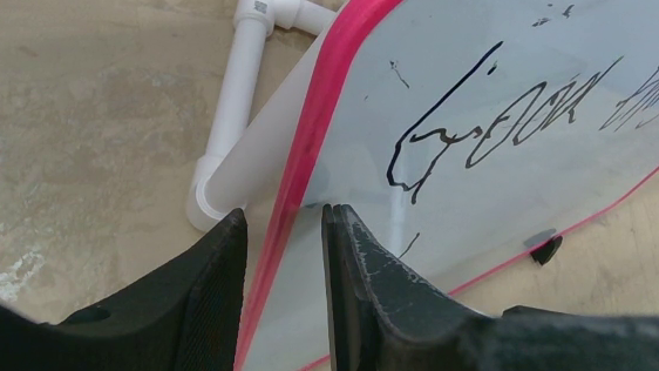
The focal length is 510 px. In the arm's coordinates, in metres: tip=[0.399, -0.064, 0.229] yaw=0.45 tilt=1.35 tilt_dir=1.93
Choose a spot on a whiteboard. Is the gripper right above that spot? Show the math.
Whiteboard: pixel (558, 51)
Spot straight below the gripper: (292, 214)
Gap right in the picture ≈ 0.063 m
Gap up in the picture ≈ 0.041 m
Picture right, in the arm's axes = (cos(yaw), sin(yaw)) = (cos(0.45), sin(0.45)) = (0.900, 0.435)
Picture up, in the arm's axes = (-sin(yaw), cos(yaw)) = (-0.435, 0.900)
Move = gap right × picture right + gap up × picture up = 0.063 × (0.900, 0.435) + 0.041 × (-0.435, 0.900) = (0.039, 0.064) m
Goal = tip + move = (0.399, -0.064) + (0.039, 0.064) = (0.438, 0.000) m
Length of the move = √(0.039² + 0.064²) = 0.075 m
Lined up (within 0.02 m)? 0.075 ≥ 0.02, so no
